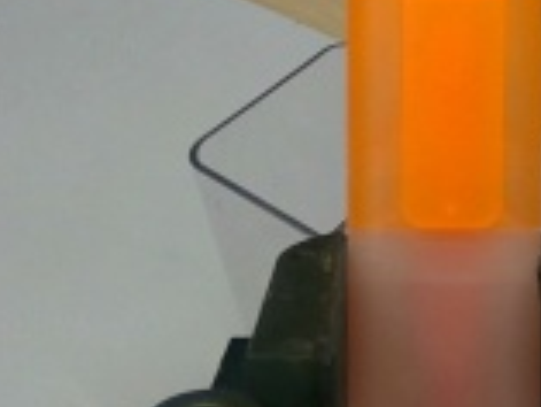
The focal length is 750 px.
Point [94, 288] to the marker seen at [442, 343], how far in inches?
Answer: Approximately 9.0 inches.
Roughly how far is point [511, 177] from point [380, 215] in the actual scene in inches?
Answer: My estimate is 0.6 inches.
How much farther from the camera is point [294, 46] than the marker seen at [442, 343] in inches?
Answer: By about 12.1 inches.
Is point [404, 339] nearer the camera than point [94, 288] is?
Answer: yep
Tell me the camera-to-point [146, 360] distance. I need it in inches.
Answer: The camera is 10.5 inches from point [146, 360].
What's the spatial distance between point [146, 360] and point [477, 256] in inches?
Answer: Somewhere around 8.0 inches.
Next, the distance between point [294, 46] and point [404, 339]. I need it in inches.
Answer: Looks like 12.6 inches.
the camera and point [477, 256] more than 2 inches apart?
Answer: yep
